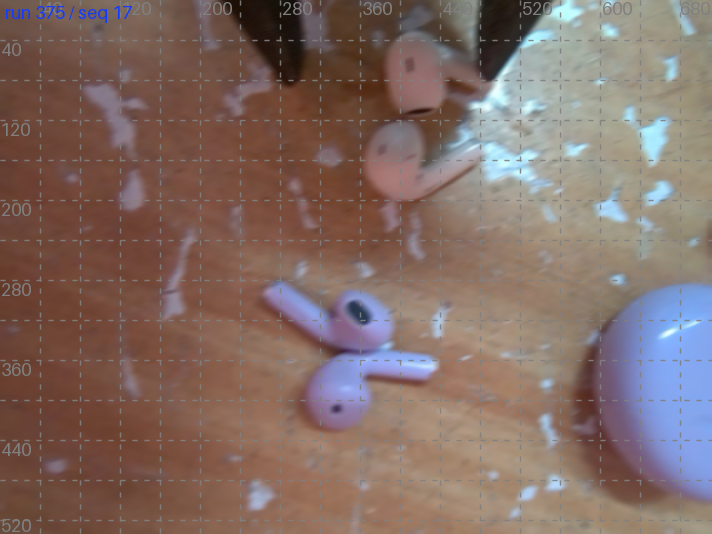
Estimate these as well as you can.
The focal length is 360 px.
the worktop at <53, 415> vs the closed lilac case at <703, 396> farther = The worktop.
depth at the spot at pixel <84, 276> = 10 centimetres.
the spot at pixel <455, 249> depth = 10 centimetres.
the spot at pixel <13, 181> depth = 10 centimetres.
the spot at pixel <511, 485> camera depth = 9 centimetres.
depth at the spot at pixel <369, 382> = 10 centimetres.
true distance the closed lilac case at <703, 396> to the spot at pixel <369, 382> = 8 centimetres.
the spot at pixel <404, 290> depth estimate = 10 centimetres.
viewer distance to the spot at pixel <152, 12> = 10 centimetres.
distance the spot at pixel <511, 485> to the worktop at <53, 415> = 12 centimetres.
